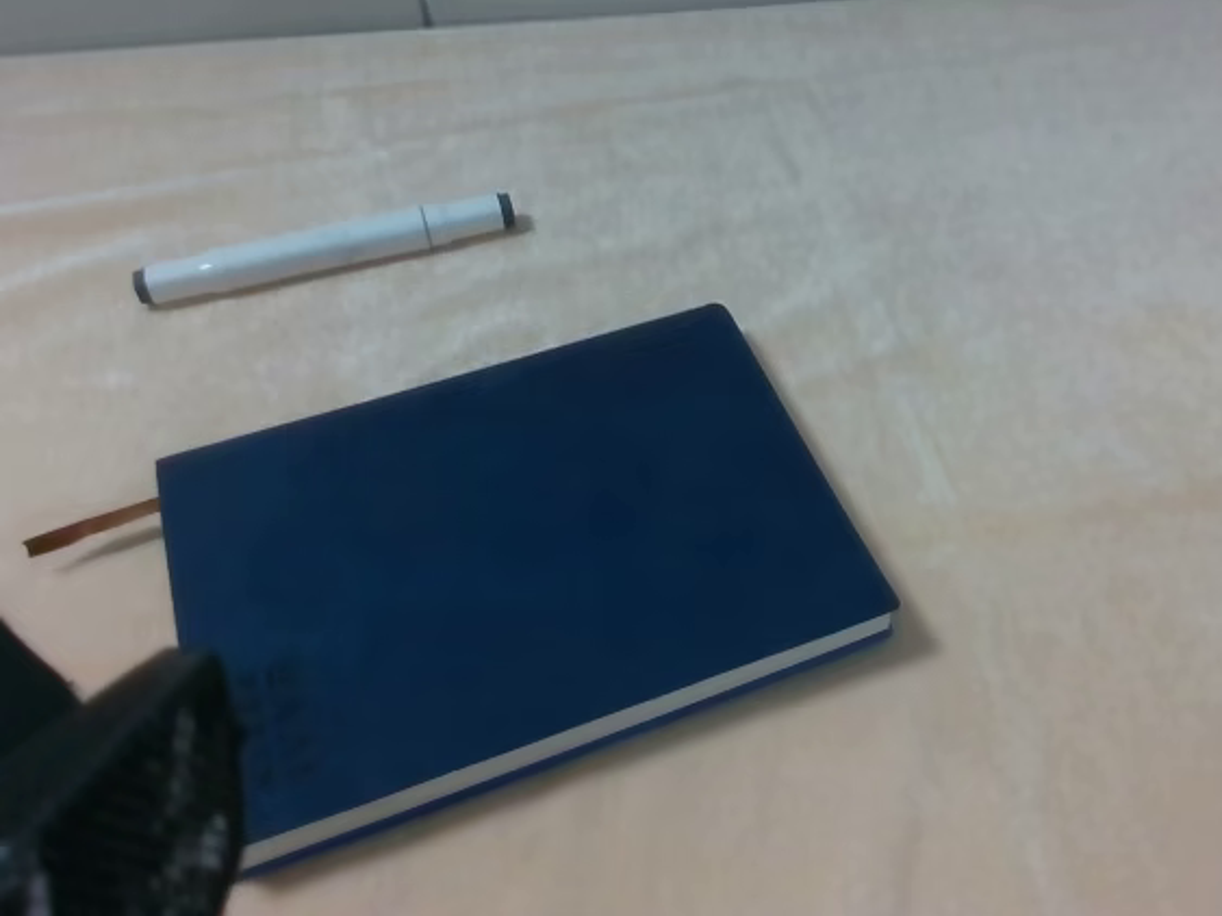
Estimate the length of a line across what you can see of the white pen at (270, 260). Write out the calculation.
Physical size ≈ 14.8 cm
Endpoints: (134, 290), (512, 209)
Size in pixels = √((512 - 134)² + (290 - 209)²) = 387 px
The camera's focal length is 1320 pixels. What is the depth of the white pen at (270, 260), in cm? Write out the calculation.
Depth = focal length · physical size / size in pixels = 1320 · 14.8 / 387 = 50.5 cm
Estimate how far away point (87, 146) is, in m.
0.59
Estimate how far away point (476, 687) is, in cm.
39.0
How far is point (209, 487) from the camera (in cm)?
44.3
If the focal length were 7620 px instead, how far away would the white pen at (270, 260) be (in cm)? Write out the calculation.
Depth = focal length · physical size / size in pixels = 7620 · 14.8 / 387 = 291.4 cm
